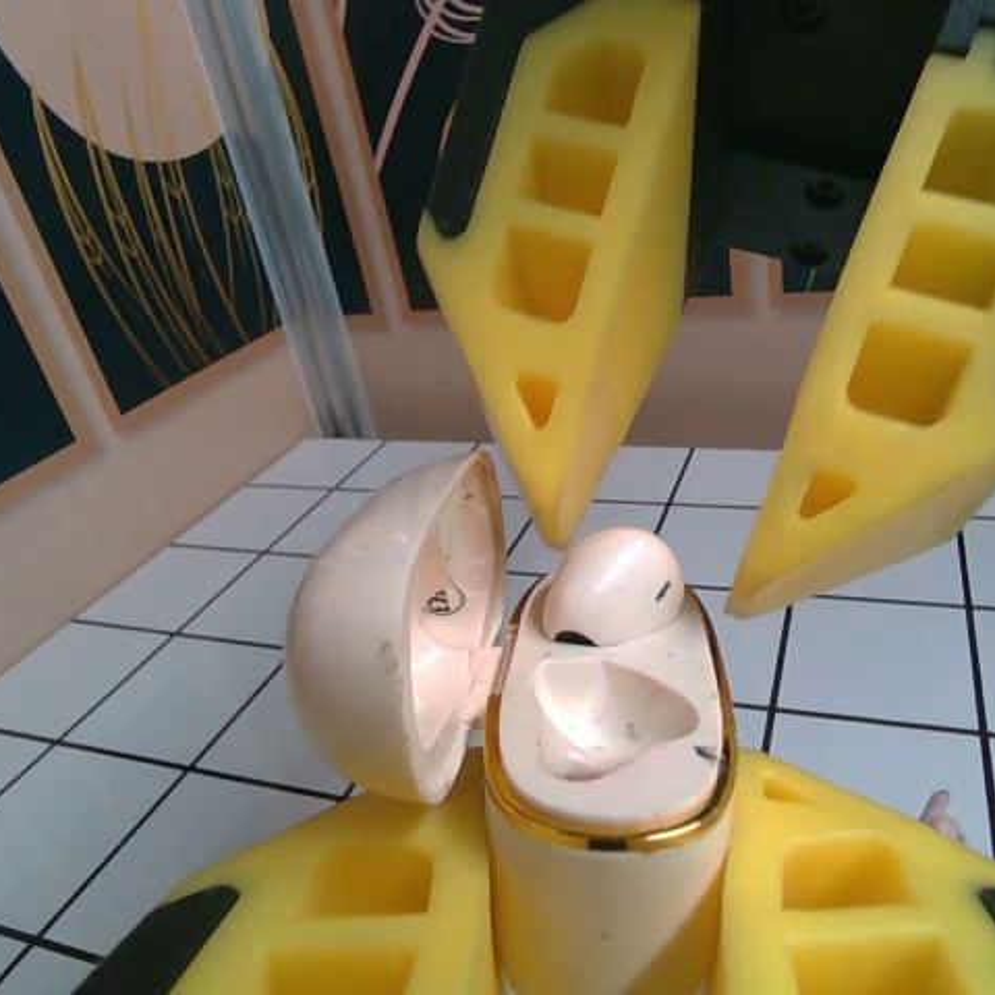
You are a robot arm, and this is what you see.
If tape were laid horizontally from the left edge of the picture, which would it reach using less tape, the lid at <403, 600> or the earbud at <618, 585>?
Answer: the lid
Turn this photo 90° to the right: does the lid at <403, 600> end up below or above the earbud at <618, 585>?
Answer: above
